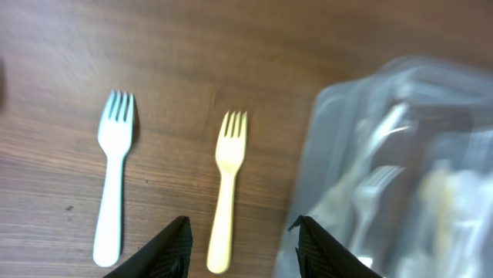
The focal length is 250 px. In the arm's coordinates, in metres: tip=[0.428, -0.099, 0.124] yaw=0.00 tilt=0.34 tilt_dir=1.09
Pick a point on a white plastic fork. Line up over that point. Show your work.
White plastic fork: at (368, 190)
Where the gripper would land: (222, 153)
Error right in the picture ≈ 0.155 m
Error up in the picture ≈ -0.045 m
Picture right, in the arm's axes = (cos(yaw), sin(yaw)) = (cos(0.00), sin(0.00)) = (1.000, 0.000)
Picture up, in the arm's axes = (-sin(yaw), cos(yaw)) = (0.000, 1.000)
Move = error right × picture right + error up × picture up = 0.155 × (1.000, 0.000) + (-0.045) × (0.000, 1.000) = (0.155, -0.045) m
New position = tip + move = (0.428, -0.099) + (0.155, -0.045) = (0.583, -0.144) m
Distance to move = √(0.155² + (-0.045)²) = 0.161 m
Lined up to begin with (within 0.02 m)? 0.161 ≥ 0.02, so no
